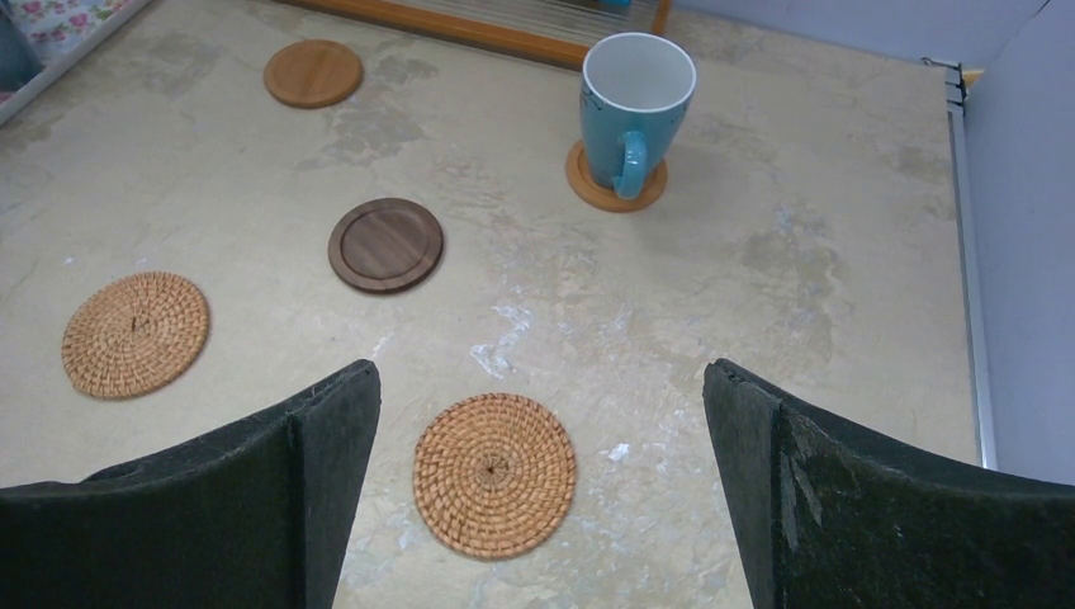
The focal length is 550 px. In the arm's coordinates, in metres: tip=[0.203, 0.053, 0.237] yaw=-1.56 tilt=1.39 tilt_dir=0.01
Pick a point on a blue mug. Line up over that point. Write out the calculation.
Blue mug: pixel (639, 75)
Spot straight below the gripper: (537, 509)
Gap right in the image ≈ 0.075 m
Gap up in the image ≈ 0.307 m
Image right, in the arm's axes = (cos(yaw), sin(yaw)) = (cos(-1.56), sin(-1.56)) = (0.011, -1.000)
Image up, in the arm's axes = (-sin(yaw), cos(yaw)) = (1.000, 0.011)
Move = gap right * image right + gap up * image up = 0.075 * (0.011, -1.000) + 0.307 * (1.000, 0.011) = (0.308, -0.072) m
New position = tip + move = (0.203, 0.053) + (0.308, -0.072) = (0.511, -0.019) m
Distance to move = sqrt(0.308^2 + (-0.072)^2) = 0.316 m
Lined up already (within 0.02 m)? 0.316 >= 0.02, so no
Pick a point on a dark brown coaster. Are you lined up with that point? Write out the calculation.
Dark brown coaster: pixel (386, 241)
Spot straight below the gripper: (537, 509)
Gap right in the image ≈ -0.123 m
Gap up in the image ≈ 0.201 m
Image right, in the arm's axes = (cos(yaw), sin(yaw)) = (cos(-1.56), sin(-1.56)) = (0.011, -1.000)
Image up, in the arm's axes = (-sin(yaw), cos(yaw)) = (1.000, 0.011)
Move = gap right * image right + gap up * image up = -0.123 * (0.011, -1.000) + 0.201 * (1.000, 0.011) = (0.200, 0.125) m
New position = tip + move = (0.203, 0.053) + (0.200, 0.125) = (0.403, 0.178) m
Distance to move = sqrt(0.200^2 + 0.125^2) = 0.236 m
Lined up (within 0.02 m)? 0.236 >= 0.02, so no
